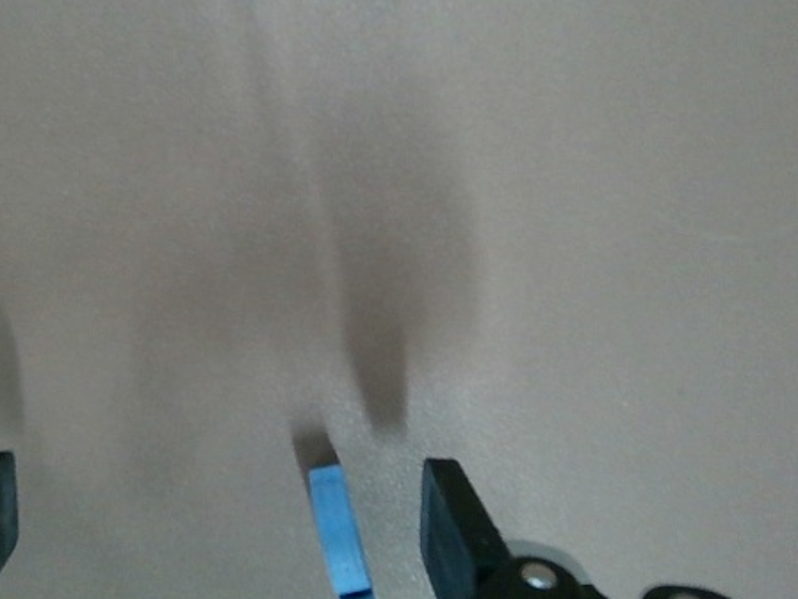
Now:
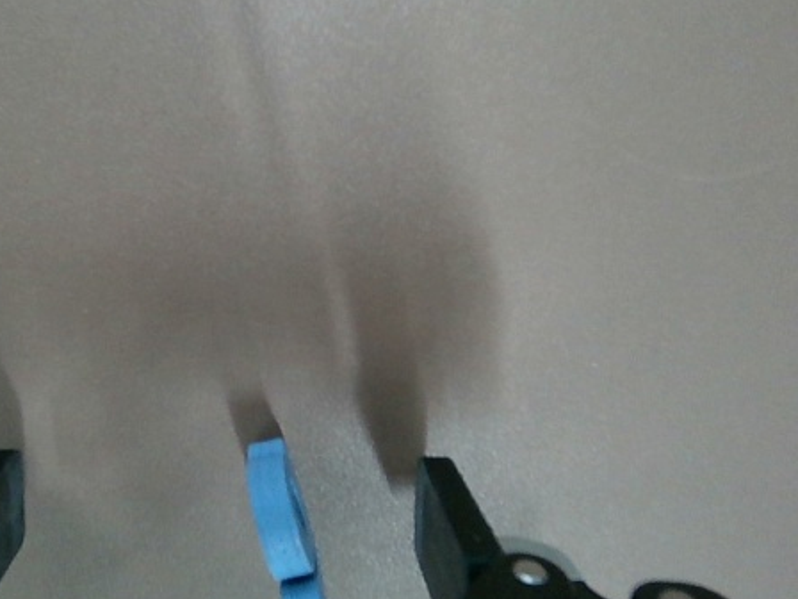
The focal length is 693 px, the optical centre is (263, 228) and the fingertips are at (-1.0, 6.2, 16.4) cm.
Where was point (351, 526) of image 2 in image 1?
[399, 546]
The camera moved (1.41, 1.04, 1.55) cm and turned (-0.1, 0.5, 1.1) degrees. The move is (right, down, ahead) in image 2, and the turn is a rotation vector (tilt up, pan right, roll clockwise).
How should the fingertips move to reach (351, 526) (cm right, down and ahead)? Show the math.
Match in image 1: (399, 546)
Lens distortion: small
Without the rotation = (399, 546) rotated by (0.1, -0.5, -1.1) degrees = (399, 541)
Parallax in x = 399 − 351 = 48 px
Pixels from centre = 399 − 263 = 136 px
Depth = (focal length × move right − pixels from centre × move ahead) / parallax = (693 × 1.41 − 136 × 1.55) / 48 = (977.13 − 210.8) / 48 = 766.33 / 48 = 16.0 cm
Right of the camera = (x − centre x) × depth / focal length = (351 − 263) × 16.0 / 693 = 2.0 cm
Down from the camera = (y − centre y) × depth / focal length = (526 − 228) × 16.0 / 693 = 6.9 cm
Offset = (right, down, depth) − fingertips = (2.0, 6.9, 16.0) − (-1.0, 6.2, 16.4) = (3.0, 0.7, -0.4) cm
Between the fingers? maybe
